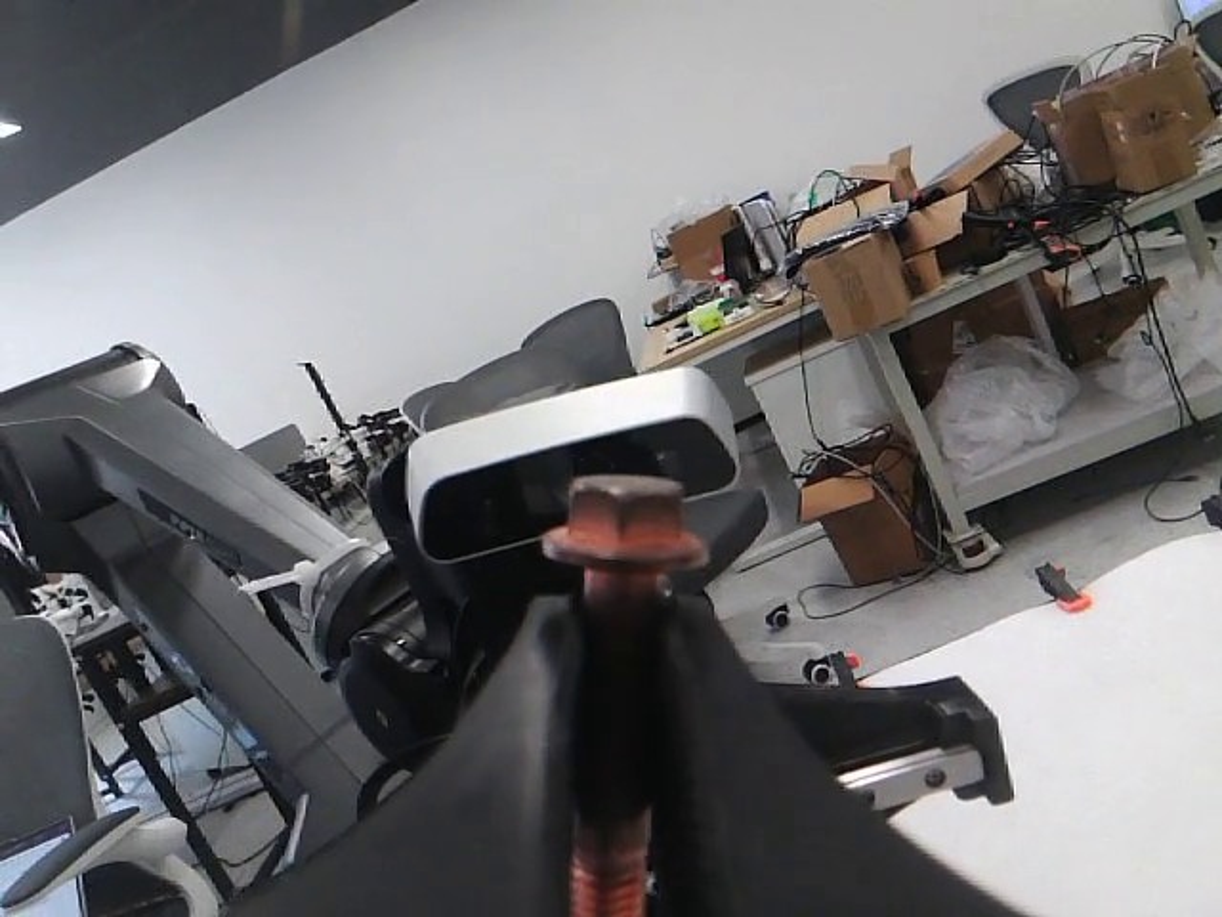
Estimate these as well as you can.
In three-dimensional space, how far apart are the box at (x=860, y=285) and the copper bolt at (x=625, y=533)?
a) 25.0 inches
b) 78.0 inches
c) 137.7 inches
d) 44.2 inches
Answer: b) 78.0 inches
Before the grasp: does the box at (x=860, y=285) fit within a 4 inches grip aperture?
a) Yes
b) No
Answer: b) No
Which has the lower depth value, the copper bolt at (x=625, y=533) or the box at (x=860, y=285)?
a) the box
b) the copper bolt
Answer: b) the copper bolt
